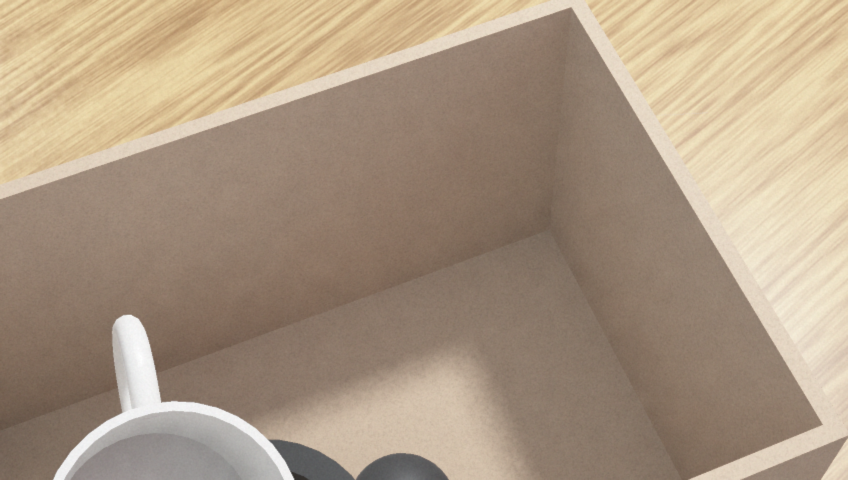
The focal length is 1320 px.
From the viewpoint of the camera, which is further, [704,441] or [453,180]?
[453,180]

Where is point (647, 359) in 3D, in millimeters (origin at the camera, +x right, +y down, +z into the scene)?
(97, 52, 575)

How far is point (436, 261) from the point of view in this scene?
637mm

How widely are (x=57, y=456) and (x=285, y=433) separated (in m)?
0.104

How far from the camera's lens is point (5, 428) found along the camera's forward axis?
0.609 m

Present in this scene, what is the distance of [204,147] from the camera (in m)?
0.495

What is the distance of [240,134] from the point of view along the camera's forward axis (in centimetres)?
49.7

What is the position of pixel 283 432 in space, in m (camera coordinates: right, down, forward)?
(-0.064, 0.088, 0.605)

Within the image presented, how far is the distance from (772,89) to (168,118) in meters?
0.320

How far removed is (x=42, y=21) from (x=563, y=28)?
34.6 cm

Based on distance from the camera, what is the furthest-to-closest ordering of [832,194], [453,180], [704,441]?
[832,194] → [453,180] → [704,441]

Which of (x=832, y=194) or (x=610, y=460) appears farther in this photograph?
(x=832, y=194)

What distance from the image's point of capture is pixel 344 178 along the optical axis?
54.8 cm

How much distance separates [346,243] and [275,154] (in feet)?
0.283

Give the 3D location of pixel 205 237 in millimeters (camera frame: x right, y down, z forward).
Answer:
(-90, -1, 545)

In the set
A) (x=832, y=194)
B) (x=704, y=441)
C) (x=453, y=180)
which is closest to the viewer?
(x=704, y=441)

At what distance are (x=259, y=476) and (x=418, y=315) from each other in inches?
6.63

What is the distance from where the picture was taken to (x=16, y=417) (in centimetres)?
60.5

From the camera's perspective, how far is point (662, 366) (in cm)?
55.8

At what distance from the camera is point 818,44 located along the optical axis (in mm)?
713

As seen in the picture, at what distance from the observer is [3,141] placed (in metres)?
0.697

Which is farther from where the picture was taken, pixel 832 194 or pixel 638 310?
pixel 832 194

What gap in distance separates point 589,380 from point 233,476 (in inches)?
7.03
